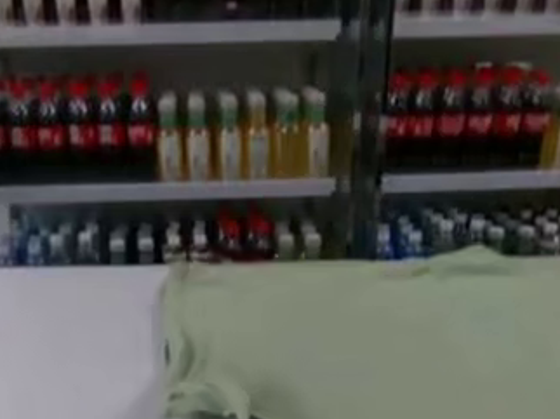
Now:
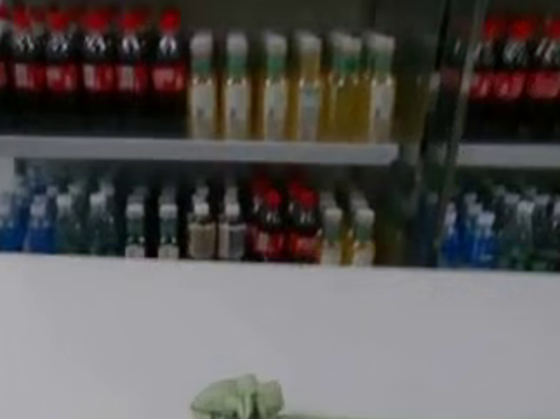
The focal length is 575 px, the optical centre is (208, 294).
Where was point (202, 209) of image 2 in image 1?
[175, 241]
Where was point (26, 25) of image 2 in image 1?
[20, 95]
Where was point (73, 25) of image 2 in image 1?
[58, 93]
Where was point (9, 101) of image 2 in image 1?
[7, 158]
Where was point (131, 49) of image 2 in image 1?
[108, 111]
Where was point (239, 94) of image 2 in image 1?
[200, 143]
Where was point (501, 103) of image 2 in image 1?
[417, 140]
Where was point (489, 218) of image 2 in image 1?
[418, 235]
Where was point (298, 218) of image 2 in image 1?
[256, 244]
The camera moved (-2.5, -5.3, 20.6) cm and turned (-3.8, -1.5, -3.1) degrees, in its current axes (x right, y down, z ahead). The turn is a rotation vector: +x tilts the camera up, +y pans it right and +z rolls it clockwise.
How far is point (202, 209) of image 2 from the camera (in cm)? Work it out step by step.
Same point in image 1: (175, 241)
Lens distortion: small
With the camera's turn undone = (175, 241) rotated by (3.8, 1.5, 3.1) degrees = (194, 201)
Shift in x = 194 − 202 = -8 px, too small to triangulate
Estimated depth ≈ 124.5 cm
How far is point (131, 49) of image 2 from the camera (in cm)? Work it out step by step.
Same point in image 1: (108, 111)
Lens distortion: small
With the camera's turn undone = (108, 111) rotated by (3.8, 1.5, 3.1) degrees = (132, 64)
Shift in y = 64 − 49 = 15 px
Pixels from centre = 64 − 294 = -230 px
Depth = (focal length × move down − pixels from centre × move ahead) / shift = (575 × (-5.3) − (-230) × 20.6) / 15 = (-3047.5 − (-4738)) / 15 = 1690.5 / 15 = 112.7 cm
